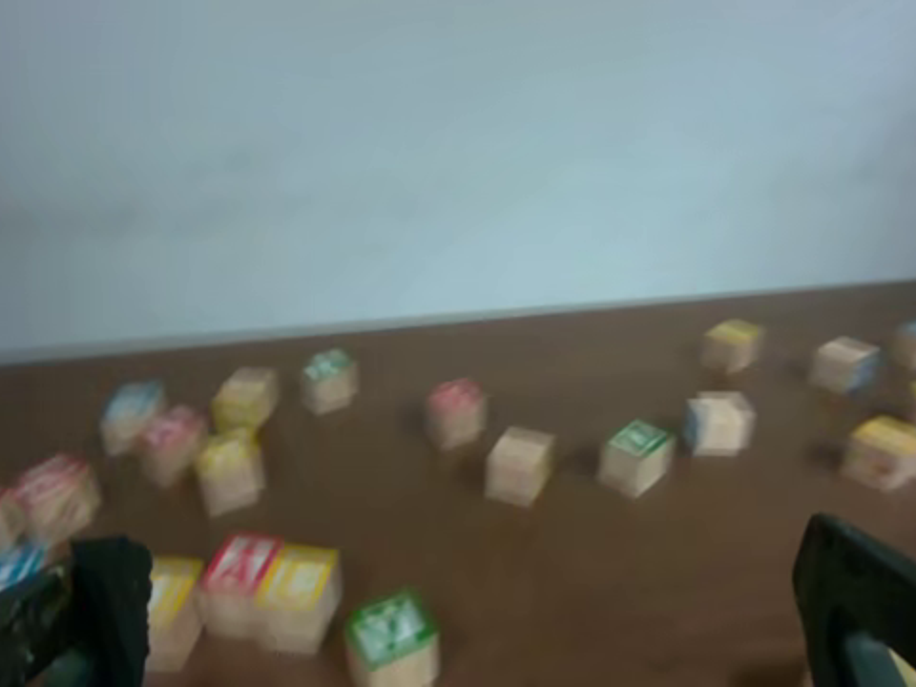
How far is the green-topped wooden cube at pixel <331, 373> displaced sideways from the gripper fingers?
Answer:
3.9 in to the left or so.
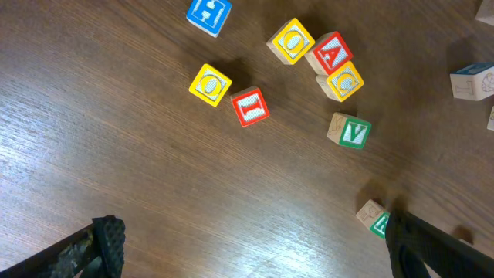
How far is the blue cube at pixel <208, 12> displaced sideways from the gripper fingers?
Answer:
1.3 in to the left or so.
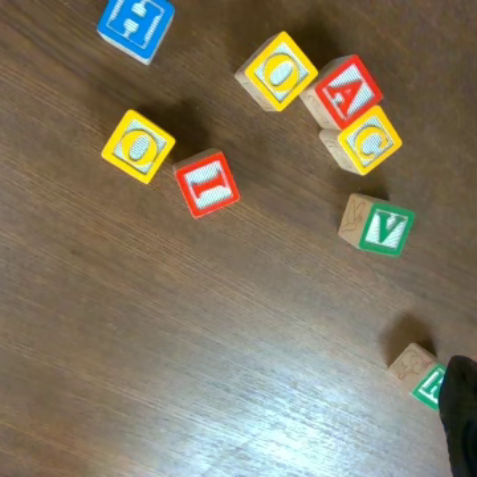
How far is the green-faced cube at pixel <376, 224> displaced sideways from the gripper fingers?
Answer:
4.2 in to the right or so.
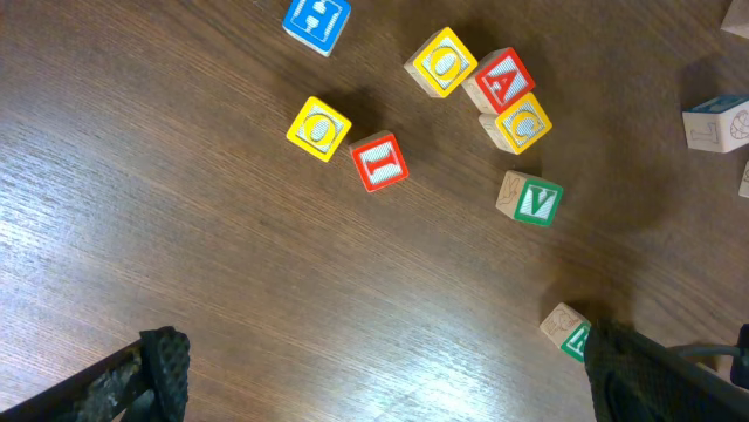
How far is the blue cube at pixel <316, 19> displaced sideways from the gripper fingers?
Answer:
1.3 in to the left or so.
